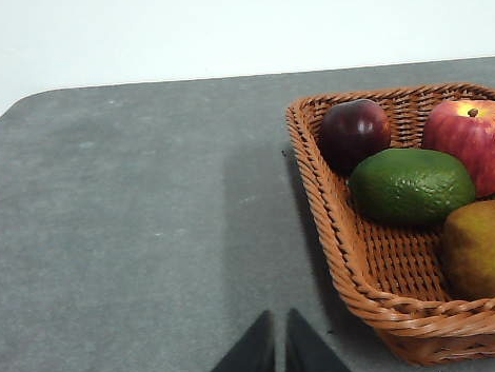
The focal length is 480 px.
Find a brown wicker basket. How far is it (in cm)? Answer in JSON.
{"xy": [385, 272], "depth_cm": 30.5}
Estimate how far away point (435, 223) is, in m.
0.33
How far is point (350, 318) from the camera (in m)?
0.29
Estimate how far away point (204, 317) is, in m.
0.29
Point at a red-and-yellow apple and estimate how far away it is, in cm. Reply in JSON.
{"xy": [475, 130], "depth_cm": 34.0}
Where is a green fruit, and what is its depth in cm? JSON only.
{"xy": [400, 187], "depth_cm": 31.8}
